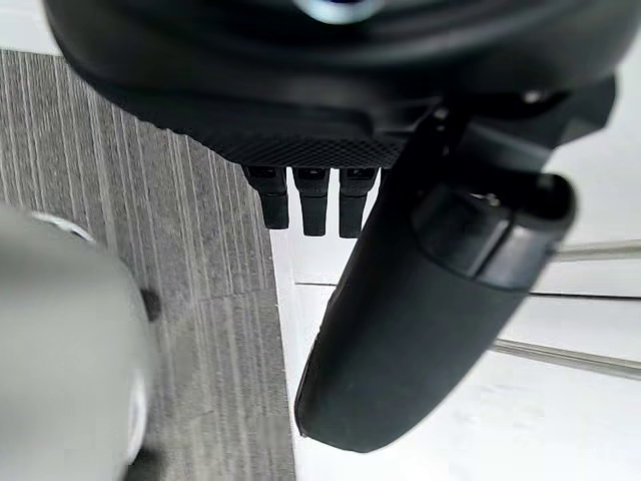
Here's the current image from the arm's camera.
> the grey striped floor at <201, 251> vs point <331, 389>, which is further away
The grey striped floor at <201, 251>
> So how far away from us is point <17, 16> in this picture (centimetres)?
About 36.8 centimetres
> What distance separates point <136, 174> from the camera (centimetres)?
About 52.1 centimetres
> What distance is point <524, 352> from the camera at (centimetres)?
About 21.0 centimetres
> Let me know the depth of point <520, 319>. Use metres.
About 0.210 metres
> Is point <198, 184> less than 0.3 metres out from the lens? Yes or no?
No
